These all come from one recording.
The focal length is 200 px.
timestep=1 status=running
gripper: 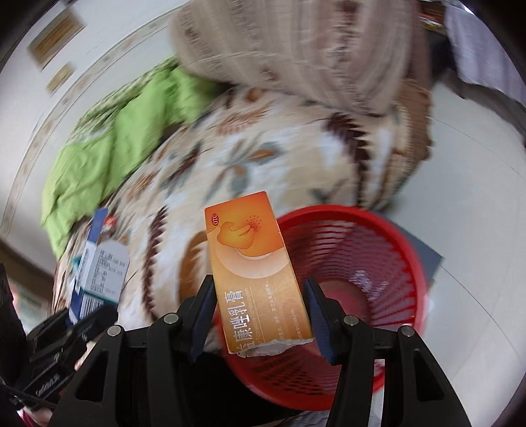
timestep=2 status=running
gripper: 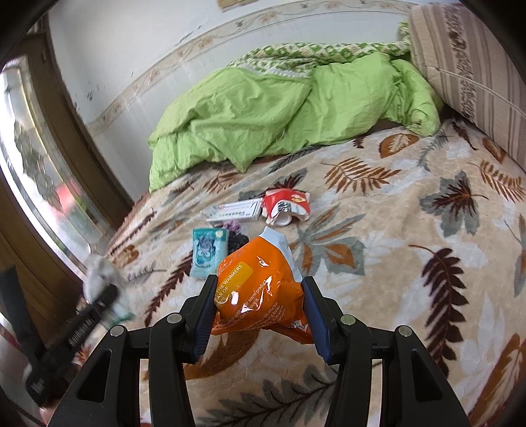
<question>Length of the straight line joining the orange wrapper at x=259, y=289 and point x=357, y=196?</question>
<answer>The real-world distance between the orange wrapper at x=259, y=289 and point x=357, y=196 is approximately 27 centimetres.</answer>
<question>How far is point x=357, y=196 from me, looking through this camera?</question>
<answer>Measured from the camera, point x=357, y=196 is 31 centimetres away.</answer>
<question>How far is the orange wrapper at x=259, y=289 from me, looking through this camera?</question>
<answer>Along the camera's viewing axis, the orange wrapper at x=259, y=289 is 11 centimetres out.</answer>
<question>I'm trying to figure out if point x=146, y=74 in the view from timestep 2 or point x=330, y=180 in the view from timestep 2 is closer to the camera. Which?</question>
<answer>Between point x=146, y=74 in the view from timestep 2 and point x=330, y=180 in the view from timestep 2, the one more in the foreground is point x=330, y=180 in the view from timestep 2.</answer>
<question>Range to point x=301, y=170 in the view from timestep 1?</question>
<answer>The camera sees point x=301, y=170 in the view from timestep 1 at a depth of 27 centimetres.</answer>
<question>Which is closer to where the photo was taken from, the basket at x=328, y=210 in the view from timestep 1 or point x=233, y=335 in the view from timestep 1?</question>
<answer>Comparing the basket at x=328, y=210 in the view from timestep 1 and point x=233, y=335 in the view from timestep 1, the smaller distance from the camera belongs to point x=233, y=335 in the view from timestep 1.</answer>
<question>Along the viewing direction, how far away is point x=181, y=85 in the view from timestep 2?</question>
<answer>Looking through the camera, point x=181, y=85 in the view from timestep 2 is about 72 centimetres away.</answer>
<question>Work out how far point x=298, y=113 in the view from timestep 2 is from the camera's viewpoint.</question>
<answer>Measured from the camera, point x=298, y=113 in the view from timestep 2 is 51 centimetres away.</answer>
